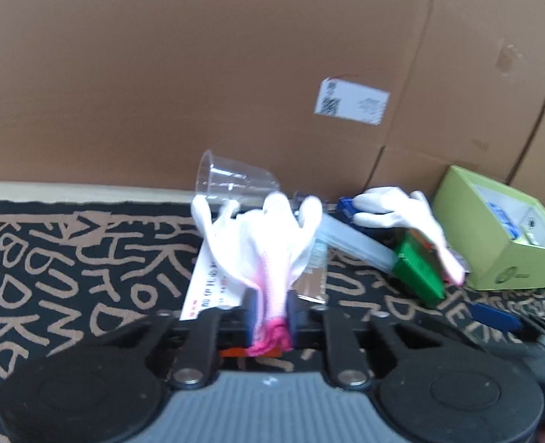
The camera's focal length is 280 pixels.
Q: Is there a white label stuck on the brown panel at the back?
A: Yes, there's a white label on the brown panel.
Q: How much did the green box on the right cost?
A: I can't tell what it cost from the photo.
Q: Work out which of the tall cardboard wall located at (194, 78) and the point located at (209, 281) is closer to the camera. Answer in JSON.
A: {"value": "point located at (209, 281)"}
Q: Please estimate how far the spot at pixel (244, 158) lies from the point located at (209, 281). In centimeters, please. Answer in JSON.
A: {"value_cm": 16.8}
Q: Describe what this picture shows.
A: A dark gripper reaches in from the bottom toward a cluster of small items, including a white and pink piece, on a dark patterned surface with a brown panel behind.
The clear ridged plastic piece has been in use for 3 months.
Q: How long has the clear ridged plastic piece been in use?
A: 3 months
Q: Tell me the distance from the viewpoint to the point located at (265, 247). In centimeters, please. Answer in JSON.
A: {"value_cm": 16.5}
